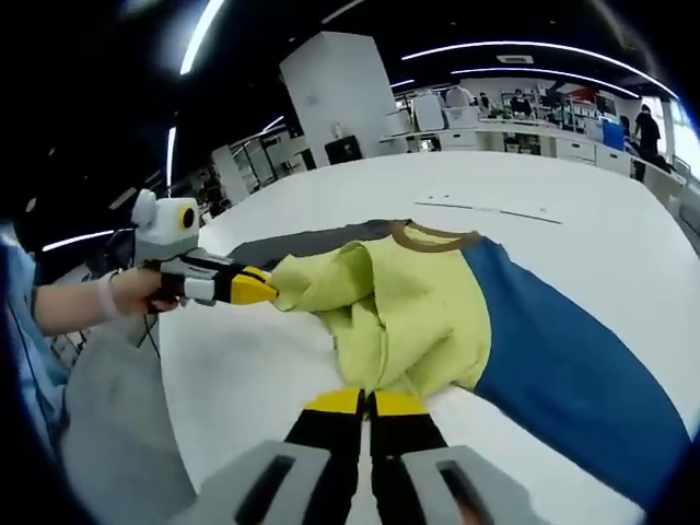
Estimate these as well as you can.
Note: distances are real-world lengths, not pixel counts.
The distance from the spot at (260, 438) to the spot at (314, 176) is 1240 millimeters.
The straight-line distance between the spot at (209, 319) and the spot at (165, 260) is 192 millimeters.
In the depth comparison of the spot at (165, 260) and the spot at (532, 172), the closer one is the spot at (165, 260).
Of the spot at (314, 176) and the spot at (260, 438), nearest the camera position is the spot at (260, 438).
From where the picture was taken, the spot at (523, 326) is about 167 millimeters away.
